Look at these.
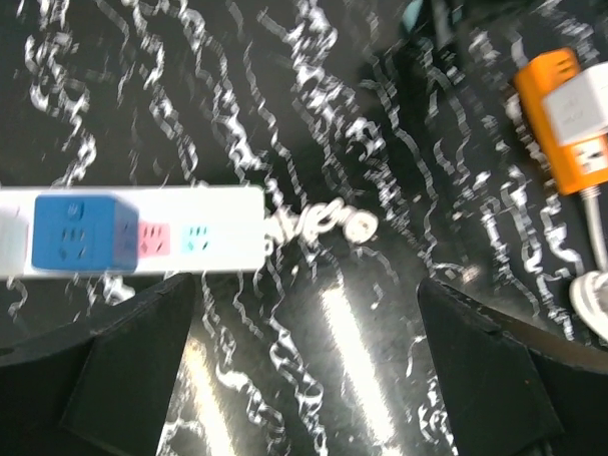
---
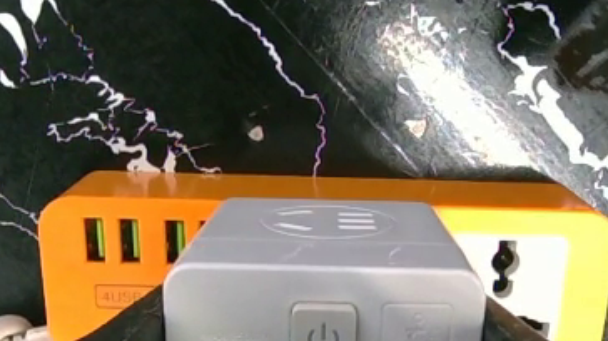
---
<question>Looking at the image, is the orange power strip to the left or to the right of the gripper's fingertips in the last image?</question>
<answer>left</answer>
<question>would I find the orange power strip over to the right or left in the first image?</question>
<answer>right</answer>
